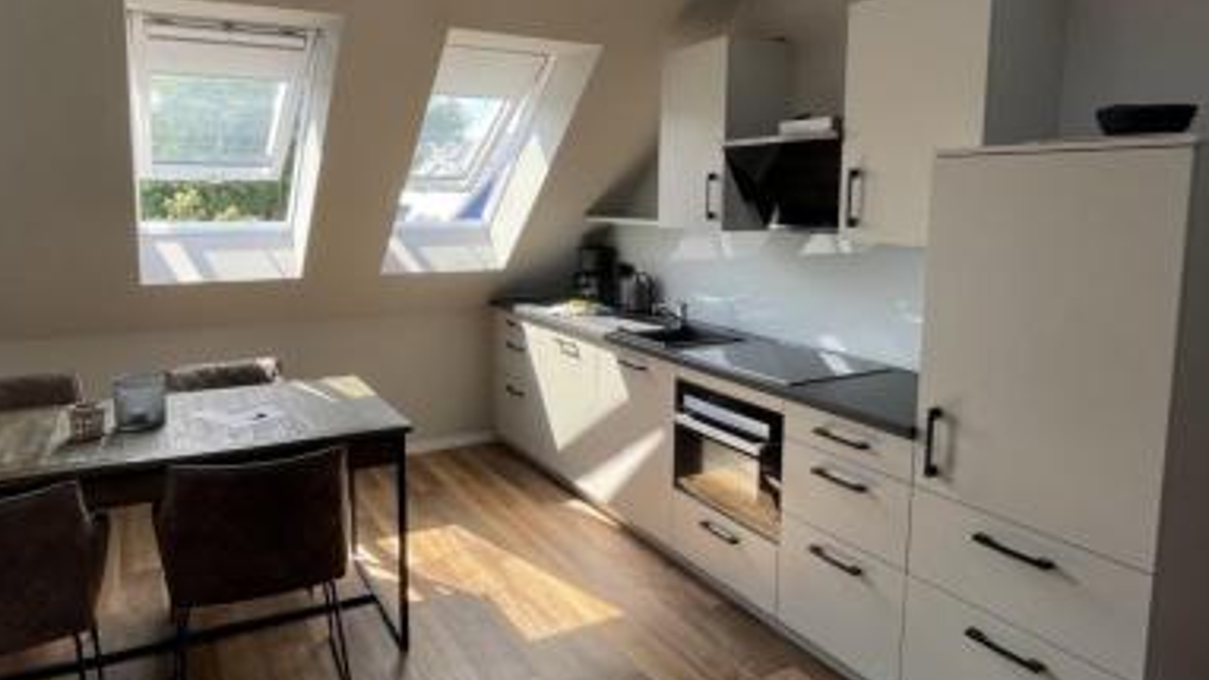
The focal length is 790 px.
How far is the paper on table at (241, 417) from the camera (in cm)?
267.9
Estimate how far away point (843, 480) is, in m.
2.47
